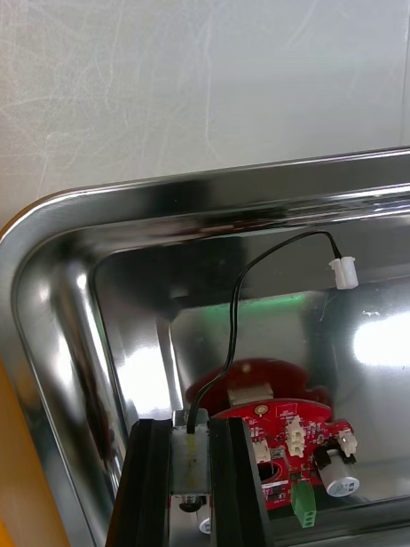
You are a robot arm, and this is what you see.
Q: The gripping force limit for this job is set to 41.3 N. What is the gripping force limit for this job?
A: The gripping force limit is 41.3 N.
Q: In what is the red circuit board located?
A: The red circuit board is in the shiny metal tray.
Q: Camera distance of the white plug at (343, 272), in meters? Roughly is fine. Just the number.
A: 0.14
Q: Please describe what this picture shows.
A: The picture shows dark gripper fingers over a shiny metal tray, with a red circuit board and a thin dark cable in view.
